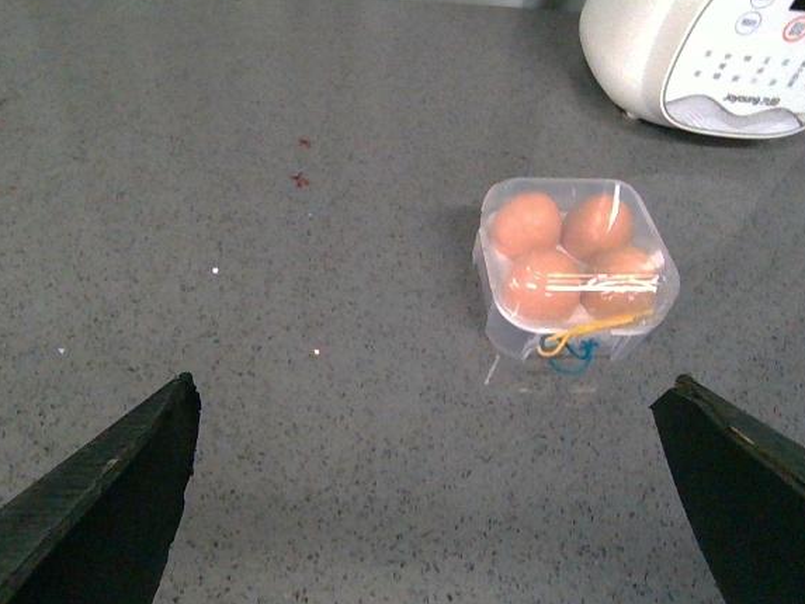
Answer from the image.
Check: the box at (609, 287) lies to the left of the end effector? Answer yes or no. No.
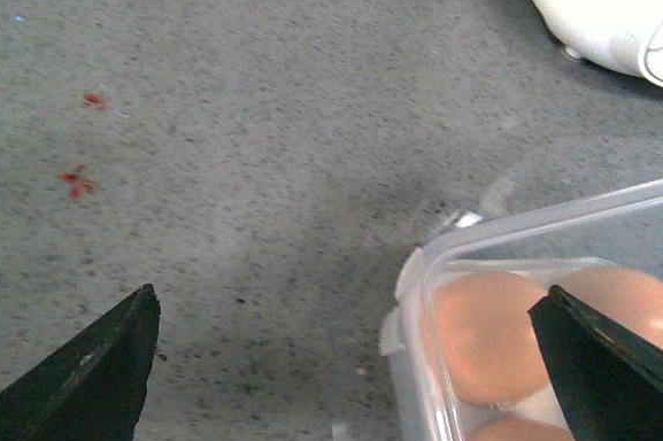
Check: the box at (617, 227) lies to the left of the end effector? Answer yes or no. No.
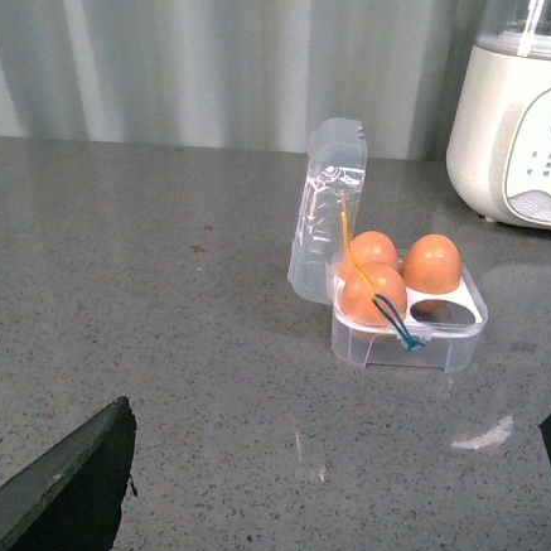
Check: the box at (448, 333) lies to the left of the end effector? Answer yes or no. No.
